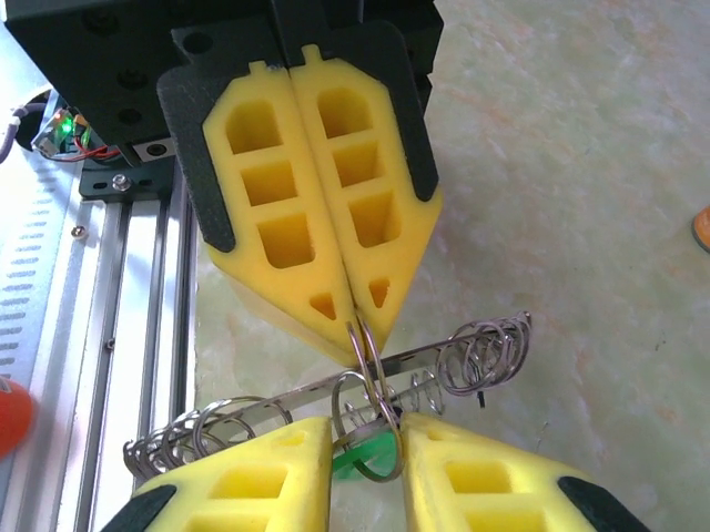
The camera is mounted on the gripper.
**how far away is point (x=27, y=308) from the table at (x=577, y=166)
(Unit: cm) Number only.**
46.2

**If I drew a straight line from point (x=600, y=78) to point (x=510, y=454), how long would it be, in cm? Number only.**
51.4

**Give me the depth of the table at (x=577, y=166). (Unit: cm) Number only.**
39.6

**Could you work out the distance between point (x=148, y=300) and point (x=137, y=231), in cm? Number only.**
6.2

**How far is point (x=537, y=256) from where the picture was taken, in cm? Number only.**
34.6

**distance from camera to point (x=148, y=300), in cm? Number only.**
31.0

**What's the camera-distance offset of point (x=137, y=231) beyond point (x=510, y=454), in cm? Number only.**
26.5

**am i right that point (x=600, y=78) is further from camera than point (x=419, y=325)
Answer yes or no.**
Yes

